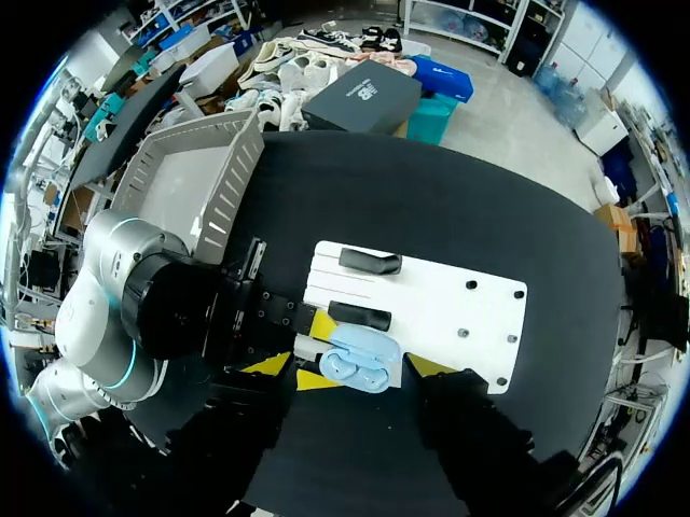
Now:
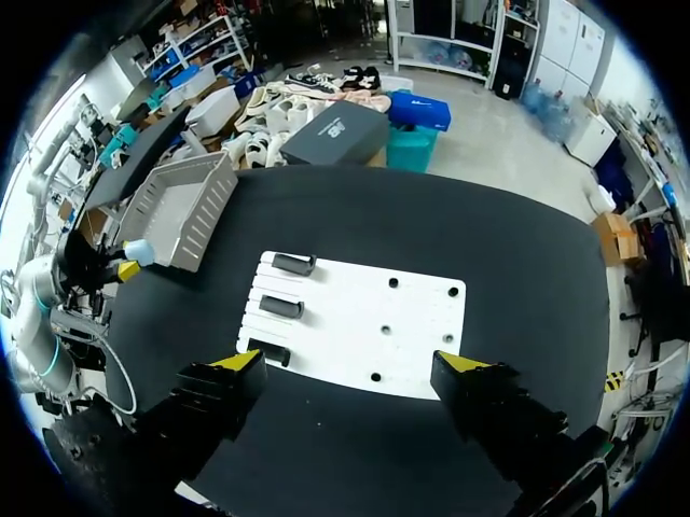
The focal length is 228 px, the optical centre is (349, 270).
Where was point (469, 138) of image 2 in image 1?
[481, 110]
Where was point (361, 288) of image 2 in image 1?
[441, 289]
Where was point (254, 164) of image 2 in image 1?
[268, 125]
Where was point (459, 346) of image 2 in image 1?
[518, 346]
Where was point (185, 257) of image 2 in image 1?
[208, 247]
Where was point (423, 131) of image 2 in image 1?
[442, 100]
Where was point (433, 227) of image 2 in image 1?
[501, 225]
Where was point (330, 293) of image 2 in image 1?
[411, 297]
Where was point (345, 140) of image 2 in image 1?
[378, 104]
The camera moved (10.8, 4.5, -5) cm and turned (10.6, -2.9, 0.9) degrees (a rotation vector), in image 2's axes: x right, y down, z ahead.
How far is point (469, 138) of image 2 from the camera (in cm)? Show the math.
In image 1: (481, 110)
Lens distortion: too large to triangulate
Depth by eye ≈ 138.9 cm
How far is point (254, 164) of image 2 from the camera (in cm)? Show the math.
In image 1: (268, 125)
Lens distortion: too large to triangulate
Depth by eye ≈ 69.1 cm
